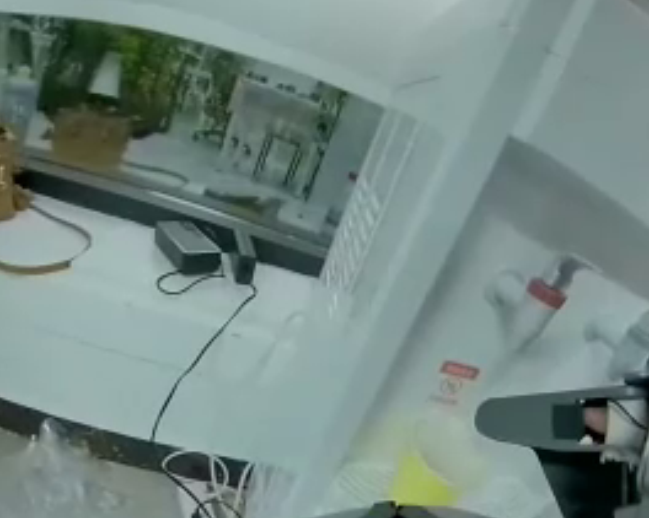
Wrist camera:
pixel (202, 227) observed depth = 0.804 m
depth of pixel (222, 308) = 0.598 m
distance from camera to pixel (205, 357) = 0.567 m
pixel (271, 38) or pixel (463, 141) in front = pixel (463, 141)
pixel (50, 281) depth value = 0.526 m
